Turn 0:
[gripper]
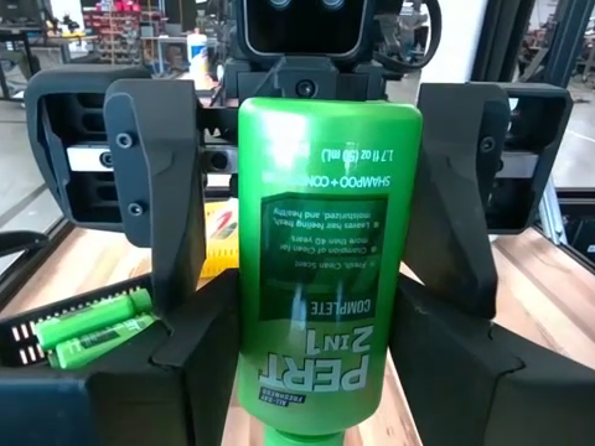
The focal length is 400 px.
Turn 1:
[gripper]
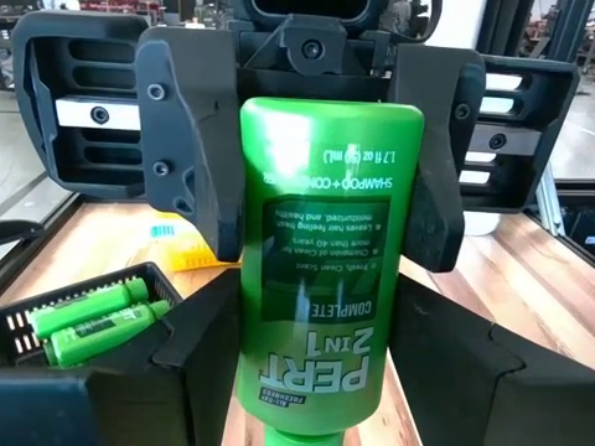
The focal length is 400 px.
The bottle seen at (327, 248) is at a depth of 0.08 meters.
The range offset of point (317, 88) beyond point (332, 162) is 0.06 meters.
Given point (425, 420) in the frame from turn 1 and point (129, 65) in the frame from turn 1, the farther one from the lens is point (129, 65) in the frame from turn 1.
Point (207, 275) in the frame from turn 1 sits 0.48 meters from the camera.
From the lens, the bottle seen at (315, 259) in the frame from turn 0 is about 0.08 meters away.
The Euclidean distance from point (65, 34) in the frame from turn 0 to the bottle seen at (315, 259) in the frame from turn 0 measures 5.96 meters.
